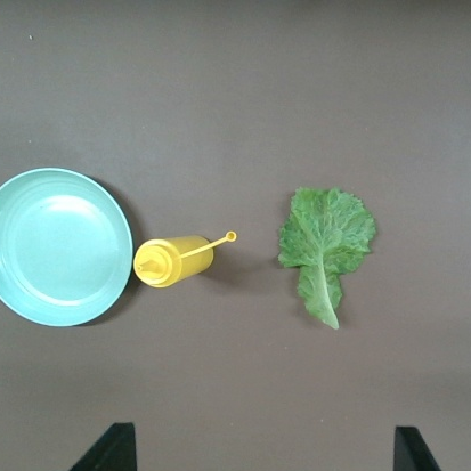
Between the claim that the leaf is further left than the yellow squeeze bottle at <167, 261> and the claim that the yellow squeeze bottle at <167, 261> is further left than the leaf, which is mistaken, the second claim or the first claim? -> The first claim.
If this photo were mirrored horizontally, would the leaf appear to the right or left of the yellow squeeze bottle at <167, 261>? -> Left.
